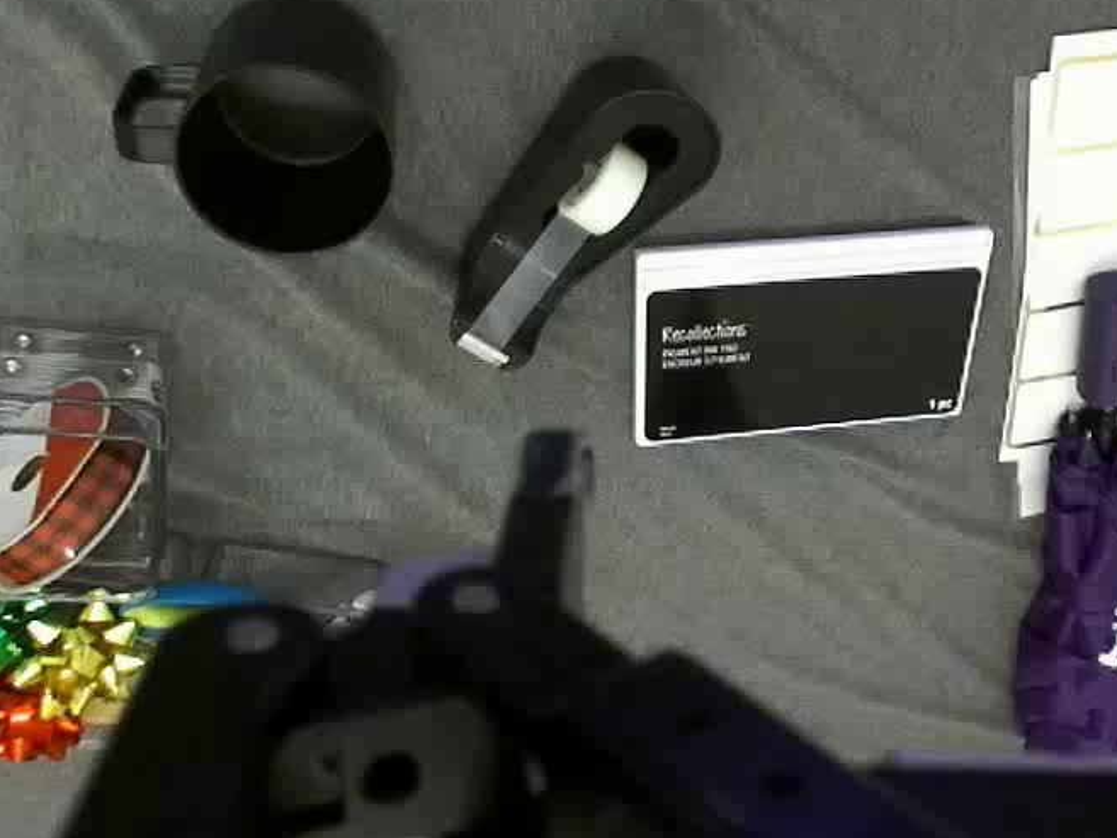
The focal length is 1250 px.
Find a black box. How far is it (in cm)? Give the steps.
Position in the image: (811, 335)
Endpoints: (635, 347), (978, 323)
Size in the image = √((978 - 635)² + (347 - 323)²) = 344 px
Real size ≈ 19.8 cm
Depth = focal length · real size / size in the image = 1250 · 19.8 / 344 = 71.9 cm
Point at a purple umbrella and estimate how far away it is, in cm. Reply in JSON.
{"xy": [1105, 578], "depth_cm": 81.1}
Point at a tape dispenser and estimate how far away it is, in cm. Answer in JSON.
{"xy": [585, 206], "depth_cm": 59.2}
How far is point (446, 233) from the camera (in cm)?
62.3
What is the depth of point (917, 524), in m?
0.805
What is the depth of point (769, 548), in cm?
79.2
